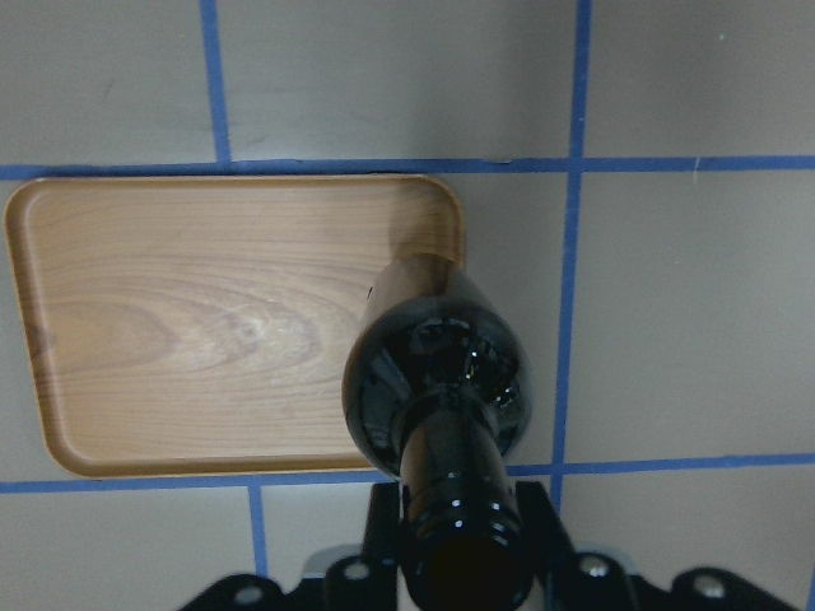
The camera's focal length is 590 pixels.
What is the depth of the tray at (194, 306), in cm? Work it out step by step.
True span ≈ 22.4 cm
Edges: (233, 178), (238, 472)
Span in the image = √((238 - 233)² + (472 - 178)²) = 294 px
Depth = focal length × true span / span in the image = 590 × 22.4 / 294 = 45.0 cm
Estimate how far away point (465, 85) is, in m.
0.395
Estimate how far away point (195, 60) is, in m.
0.381
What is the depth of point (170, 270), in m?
0.414
